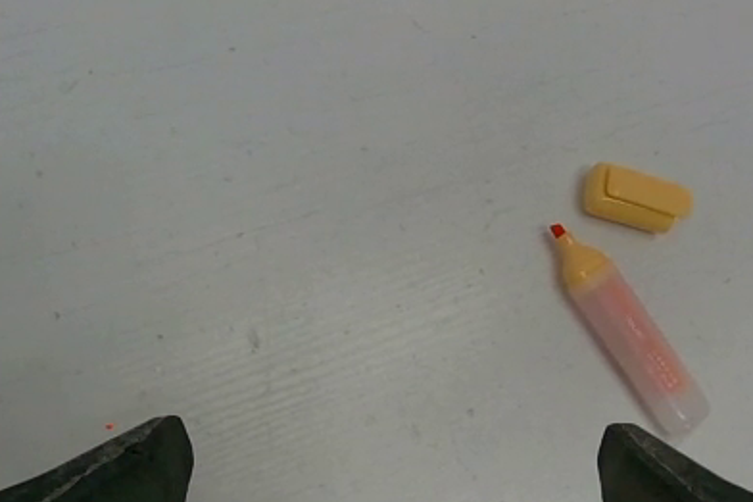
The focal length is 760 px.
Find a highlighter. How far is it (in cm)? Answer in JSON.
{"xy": [617, 318], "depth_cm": 31.5}
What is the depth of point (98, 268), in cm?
27.3
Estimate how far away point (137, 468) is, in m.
0.13
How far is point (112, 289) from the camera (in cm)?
27.3
